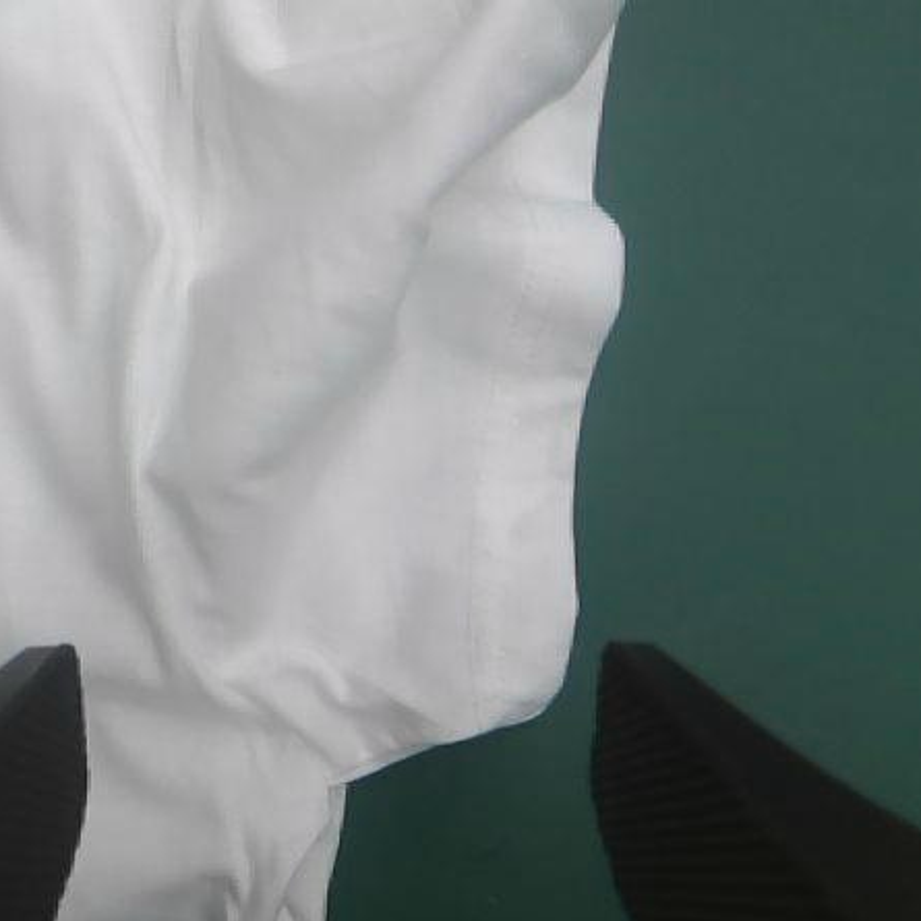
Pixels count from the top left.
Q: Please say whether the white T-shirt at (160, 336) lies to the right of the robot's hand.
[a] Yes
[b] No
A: b
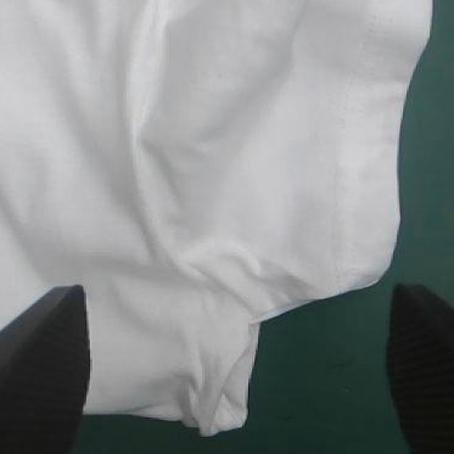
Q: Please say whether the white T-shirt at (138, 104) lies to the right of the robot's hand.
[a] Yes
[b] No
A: b
